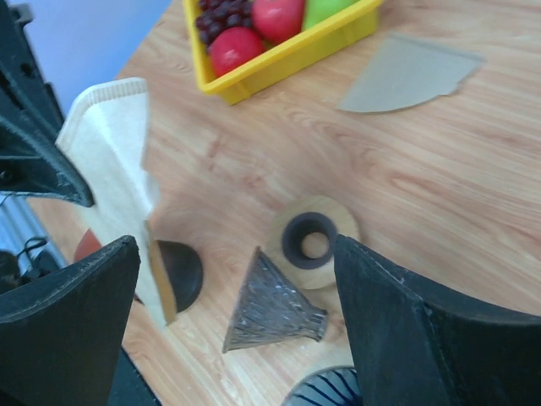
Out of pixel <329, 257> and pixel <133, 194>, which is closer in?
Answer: Pixel <133, 194>.
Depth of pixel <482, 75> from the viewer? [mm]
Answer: 398 mm.
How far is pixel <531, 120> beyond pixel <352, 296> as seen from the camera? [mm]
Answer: 237 mm.
